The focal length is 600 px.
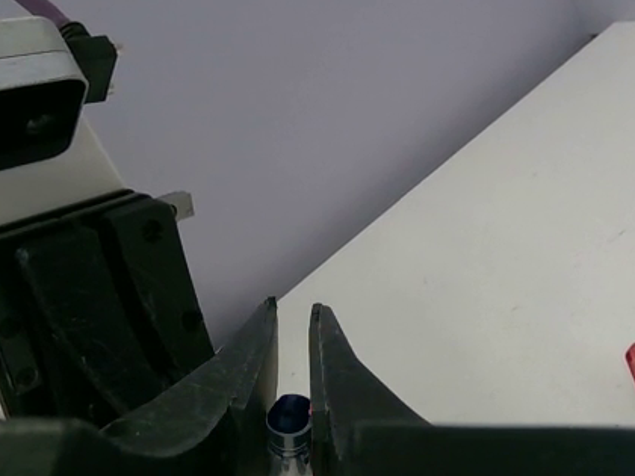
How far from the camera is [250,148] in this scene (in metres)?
0.737

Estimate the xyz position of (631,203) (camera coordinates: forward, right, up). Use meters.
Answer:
(0.494, 0.263, 0.029)

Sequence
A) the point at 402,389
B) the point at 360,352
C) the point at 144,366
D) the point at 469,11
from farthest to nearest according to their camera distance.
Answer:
the point at 469,11 → the point at 360,352 → the point at 402,389 → the point at 144,366

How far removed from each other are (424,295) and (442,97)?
352 mm

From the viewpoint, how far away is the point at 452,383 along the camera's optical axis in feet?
1.510

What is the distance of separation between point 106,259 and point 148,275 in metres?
0.014

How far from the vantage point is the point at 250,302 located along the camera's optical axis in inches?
31.15

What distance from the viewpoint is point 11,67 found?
0.159m

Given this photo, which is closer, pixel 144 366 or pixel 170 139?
pixel 144 366

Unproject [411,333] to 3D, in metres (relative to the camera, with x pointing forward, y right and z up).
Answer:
(0.533, 0.085, -0.086)

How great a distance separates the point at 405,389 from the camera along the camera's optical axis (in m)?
0.485

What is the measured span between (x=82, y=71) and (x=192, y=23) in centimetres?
54.2

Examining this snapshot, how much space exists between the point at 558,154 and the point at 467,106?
23.9 cm

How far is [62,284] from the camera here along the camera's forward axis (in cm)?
17.4

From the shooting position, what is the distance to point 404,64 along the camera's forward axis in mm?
776

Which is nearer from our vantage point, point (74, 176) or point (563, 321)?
point (74, 176)

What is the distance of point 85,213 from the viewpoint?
0.617ft

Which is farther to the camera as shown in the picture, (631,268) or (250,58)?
(250,58)

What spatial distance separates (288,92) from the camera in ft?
2.409

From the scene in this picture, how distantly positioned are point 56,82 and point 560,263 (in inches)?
16.97

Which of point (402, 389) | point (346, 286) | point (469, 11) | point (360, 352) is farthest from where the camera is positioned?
point (469, 11)

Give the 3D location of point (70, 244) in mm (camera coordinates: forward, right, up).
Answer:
(178, -75, -2)

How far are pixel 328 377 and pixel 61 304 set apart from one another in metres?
0.107
